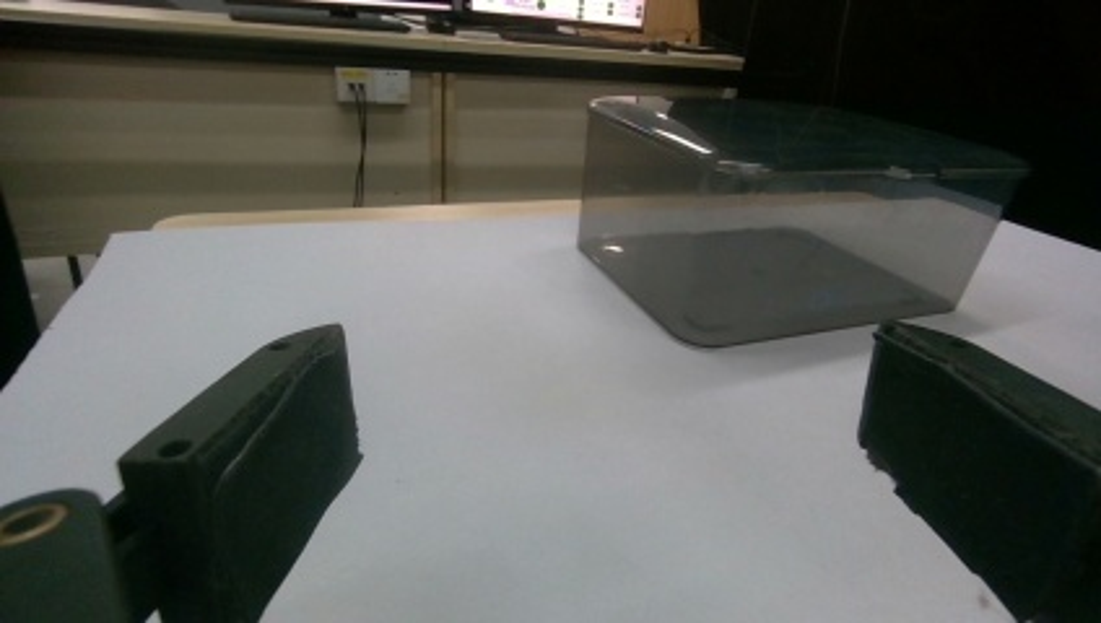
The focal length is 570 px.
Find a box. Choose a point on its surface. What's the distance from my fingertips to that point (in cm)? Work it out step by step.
Where the fingertips would meet: at (599, 349), depth ≈ 11.4 cm
Box: at (790, 227), depth ≈ 28.1 cm
Forward = object depth − fingertip depth = 28.1 − 11.4 = 16.7 cm
Right of the fingertips ≈ 11.0 cm
Down from the fingertips ≈ -5.0 cm
Straight-line distance = √(forward² + right² + down²) = √(16.7² + 11.0² + (-5.0)²) = 20.6 cm
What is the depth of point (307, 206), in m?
1.435
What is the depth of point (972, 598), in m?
0.183
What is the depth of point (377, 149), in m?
1.438
